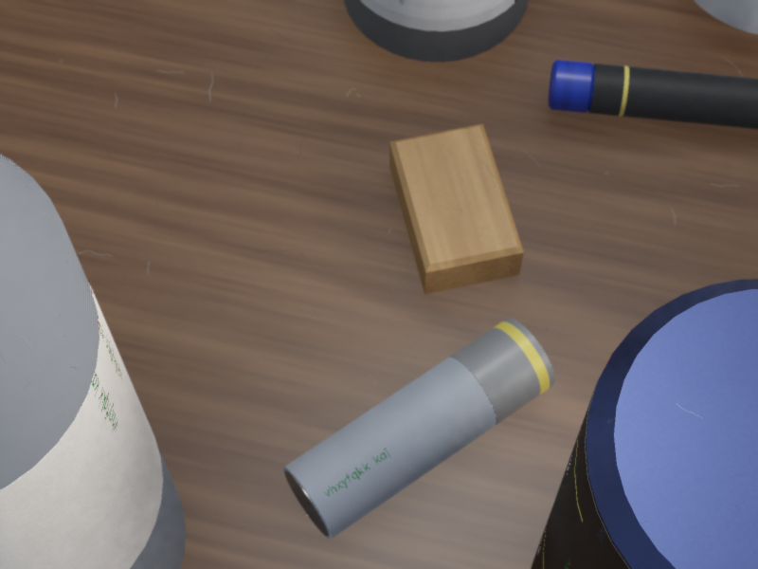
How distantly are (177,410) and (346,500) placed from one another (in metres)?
0.057

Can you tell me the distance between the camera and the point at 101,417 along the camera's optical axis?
0.241 m

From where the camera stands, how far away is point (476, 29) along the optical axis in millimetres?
393

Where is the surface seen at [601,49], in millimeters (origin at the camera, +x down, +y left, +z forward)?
(-71, -67, 405)

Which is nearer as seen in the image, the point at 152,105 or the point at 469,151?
the point at 469,151

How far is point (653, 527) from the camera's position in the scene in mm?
212

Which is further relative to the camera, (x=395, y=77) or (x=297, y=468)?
(x=395, y=77)

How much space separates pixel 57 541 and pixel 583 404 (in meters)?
0.152

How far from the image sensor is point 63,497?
0.241 meters

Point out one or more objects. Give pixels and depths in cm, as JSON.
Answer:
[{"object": "battery", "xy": [419, 427], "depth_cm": 32.8}]

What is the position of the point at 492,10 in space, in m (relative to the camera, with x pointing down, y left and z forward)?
(-0.079, -0.033, 0.388)

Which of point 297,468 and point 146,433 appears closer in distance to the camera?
point 146,433

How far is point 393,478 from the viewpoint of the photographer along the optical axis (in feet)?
1.071

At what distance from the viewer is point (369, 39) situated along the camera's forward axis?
407 mm

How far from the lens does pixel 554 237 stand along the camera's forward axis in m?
0.375

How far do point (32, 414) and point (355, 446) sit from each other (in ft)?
0.408

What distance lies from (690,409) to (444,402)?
11.5cm

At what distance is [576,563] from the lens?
24.3cm
